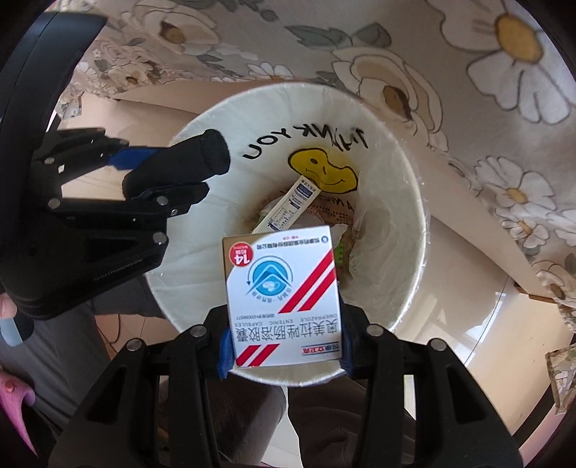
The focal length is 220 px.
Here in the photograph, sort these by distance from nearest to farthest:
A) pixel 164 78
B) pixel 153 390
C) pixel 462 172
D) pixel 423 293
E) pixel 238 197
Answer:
pixel 153 390, pixel 462 172, pixel 164 78, pixel 238 197, pixel 423 293

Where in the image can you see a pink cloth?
[11, 392]

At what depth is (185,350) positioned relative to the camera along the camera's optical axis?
6.4 centimetres

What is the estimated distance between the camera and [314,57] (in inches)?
4.62

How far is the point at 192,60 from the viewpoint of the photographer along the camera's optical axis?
0.448ft

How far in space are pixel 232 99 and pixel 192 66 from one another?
5.7 centimetres

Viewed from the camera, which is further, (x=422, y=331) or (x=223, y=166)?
(x=422, y=331)

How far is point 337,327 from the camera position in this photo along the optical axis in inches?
3.15

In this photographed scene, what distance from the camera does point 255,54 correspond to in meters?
0.13

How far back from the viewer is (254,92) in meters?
0.17

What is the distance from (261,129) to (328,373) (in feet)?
0.79

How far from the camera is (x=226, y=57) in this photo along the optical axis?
0.454 ft

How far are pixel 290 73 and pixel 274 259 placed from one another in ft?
0.54

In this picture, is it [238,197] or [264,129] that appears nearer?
[264,129]

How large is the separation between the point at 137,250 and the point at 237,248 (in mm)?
44

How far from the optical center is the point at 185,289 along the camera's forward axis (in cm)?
20.7

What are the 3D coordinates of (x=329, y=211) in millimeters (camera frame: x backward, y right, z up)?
(-358, 73, 40)

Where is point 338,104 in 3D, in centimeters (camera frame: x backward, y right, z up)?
(-16.0, 4.5, 11.2)

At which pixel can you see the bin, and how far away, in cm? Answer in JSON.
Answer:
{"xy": [384, 180], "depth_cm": 17.2}
